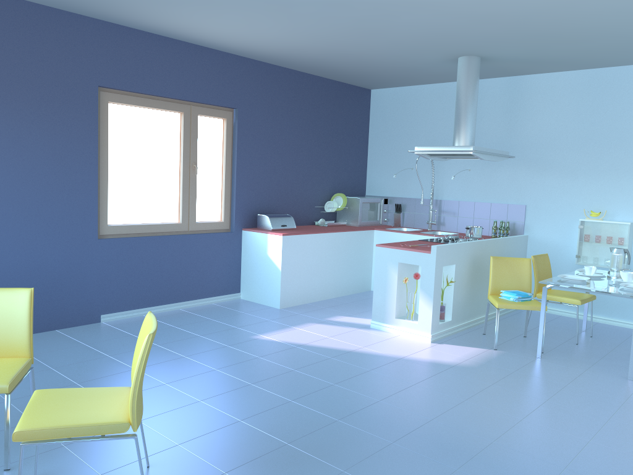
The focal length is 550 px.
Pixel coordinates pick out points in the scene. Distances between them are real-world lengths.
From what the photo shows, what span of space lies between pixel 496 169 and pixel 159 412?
458 cm

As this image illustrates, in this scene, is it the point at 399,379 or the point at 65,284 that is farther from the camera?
the point at 65,284

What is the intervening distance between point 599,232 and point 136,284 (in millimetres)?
4384

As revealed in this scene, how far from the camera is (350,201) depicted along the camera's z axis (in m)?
6.71

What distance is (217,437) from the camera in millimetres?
2717

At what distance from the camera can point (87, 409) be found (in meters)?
2.11

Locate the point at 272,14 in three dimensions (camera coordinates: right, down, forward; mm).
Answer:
(-329, -1661, 4085)

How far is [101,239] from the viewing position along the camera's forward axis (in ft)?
15.1

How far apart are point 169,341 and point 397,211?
3.63 meters

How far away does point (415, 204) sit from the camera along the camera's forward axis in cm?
681

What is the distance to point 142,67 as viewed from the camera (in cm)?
474

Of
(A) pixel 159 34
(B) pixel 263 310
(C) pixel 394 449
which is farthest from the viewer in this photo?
(B) pixel 263 310

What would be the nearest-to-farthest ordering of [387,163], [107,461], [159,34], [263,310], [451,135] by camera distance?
[107,461], [159,34], [263,310], [451,135], [387,163]

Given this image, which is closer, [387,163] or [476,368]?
[476,368]

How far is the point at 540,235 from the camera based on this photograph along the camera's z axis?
5825 millimetres

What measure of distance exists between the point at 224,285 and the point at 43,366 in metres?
2.27

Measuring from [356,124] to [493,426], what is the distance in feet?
15.7

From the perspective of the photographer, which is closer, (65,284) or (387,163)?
(65,284)

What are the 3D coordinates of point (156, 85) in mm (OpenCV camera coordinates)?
(-1420, -1349, 4854)

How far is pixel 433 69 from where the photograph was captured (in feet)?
18.9

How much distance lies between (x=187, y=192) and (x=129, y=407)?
3.45m

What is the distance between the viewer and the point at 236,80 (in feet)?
18.1

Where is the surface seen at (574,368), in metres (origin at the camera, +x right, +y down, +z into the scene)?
(1.89, 0.96, 4.01)
